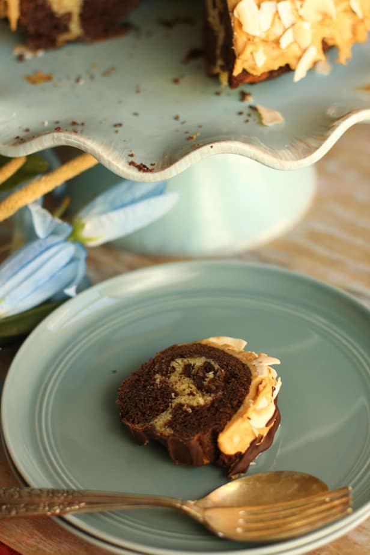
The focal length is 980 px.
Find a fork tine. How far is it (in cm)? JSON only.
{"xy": [291, 528], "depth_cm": 41.8}
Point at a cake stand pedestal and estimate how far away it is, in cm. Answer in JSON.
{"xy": [213, 206], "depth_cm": 61.8}
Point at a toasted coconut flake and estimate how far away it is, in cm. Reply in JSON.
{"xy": [305, 63], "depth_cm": 53.2}
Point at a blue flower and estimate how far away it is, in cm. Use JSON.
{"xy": [121, 212], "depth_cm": 56.3}
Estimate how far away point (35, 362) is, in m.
0.513
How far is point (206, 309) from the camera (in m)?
0.553
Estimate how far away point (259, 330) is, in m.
0.536
